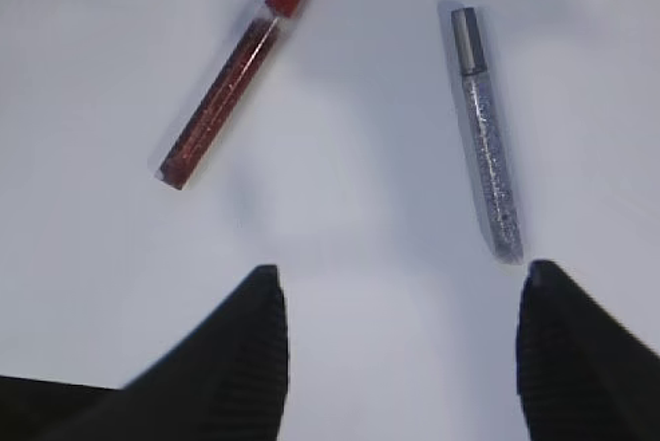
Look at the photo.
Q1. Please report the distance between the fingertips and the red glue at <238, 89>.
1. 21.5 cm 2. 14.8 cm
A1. 1

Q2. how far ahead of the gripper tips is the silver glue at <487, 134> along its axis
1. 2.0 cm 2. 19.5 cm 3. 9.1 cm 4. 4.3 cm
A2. 2

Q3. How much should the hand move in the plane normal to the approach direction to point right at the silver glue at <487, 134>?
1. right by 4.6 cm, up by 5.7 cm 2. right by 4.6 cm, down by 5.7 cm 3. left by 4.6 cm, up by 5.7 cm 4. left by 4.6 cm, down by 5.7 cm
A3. 2

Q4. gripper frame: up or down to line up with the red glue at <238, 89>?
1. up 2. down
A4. 2

